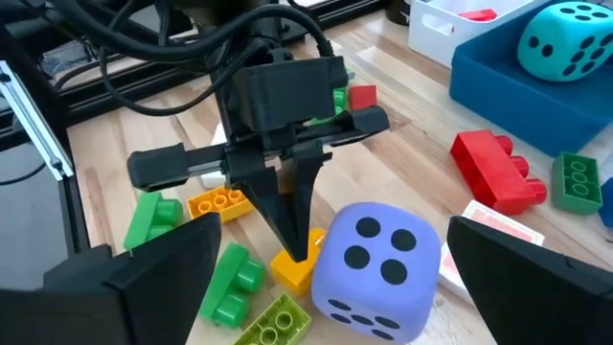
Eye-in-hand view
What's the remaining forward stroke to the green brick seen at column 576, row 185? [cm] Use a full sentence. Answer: The approach depth from the fingertips to the green brick seen at column 576, row 185 is about 19.1 cm.
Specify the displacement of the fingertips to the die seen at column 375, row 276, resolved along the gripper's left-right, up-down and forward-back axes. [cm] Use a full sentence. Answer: The fingertips will meet the die seen at column 375, row 276 after a gripper-frame move of 3.4 cm to the right, 7.9 cm down and 7.2 cm forward.
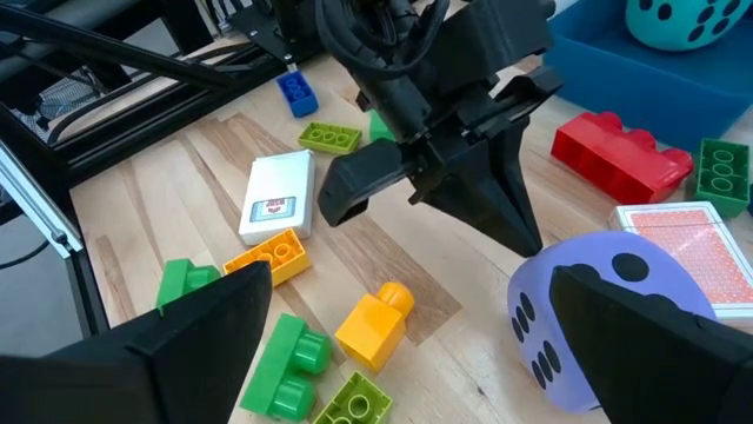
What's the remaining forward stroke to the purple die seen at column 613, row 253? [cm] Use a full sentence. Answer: The approach depth from the fingertips to the purple die seen at column 613, row 253 is about 9.2 cm.
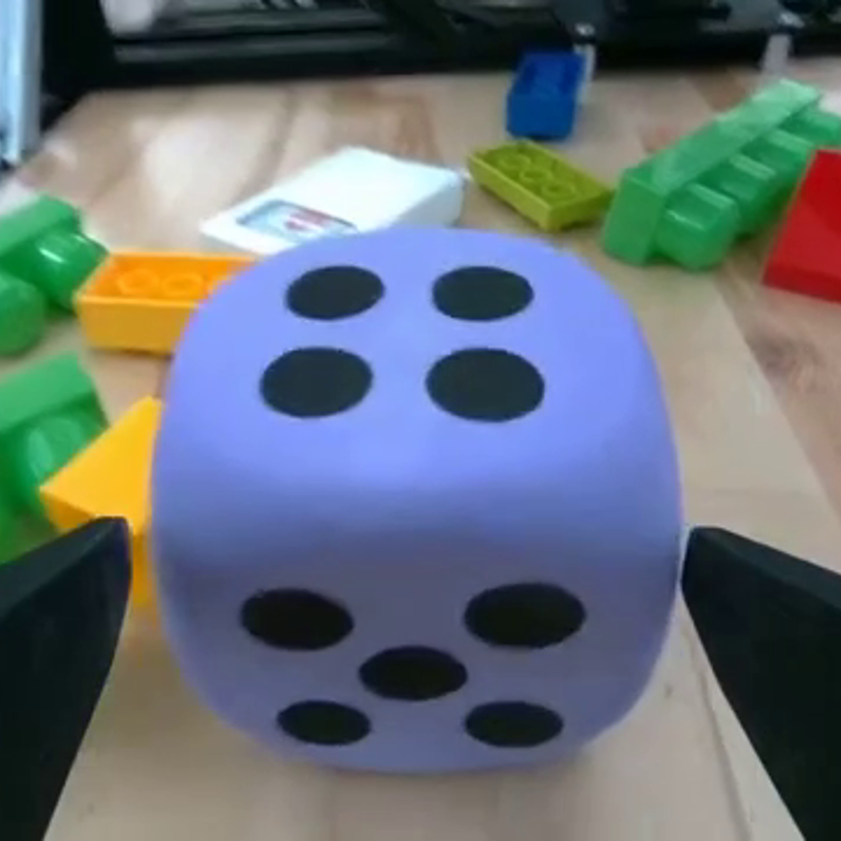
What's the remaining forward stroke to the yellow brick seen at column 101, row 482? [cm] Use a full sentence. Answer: The approach depth from the fingertips to the yellow brick seen at column 101, row 482 is about 4.7 cm.
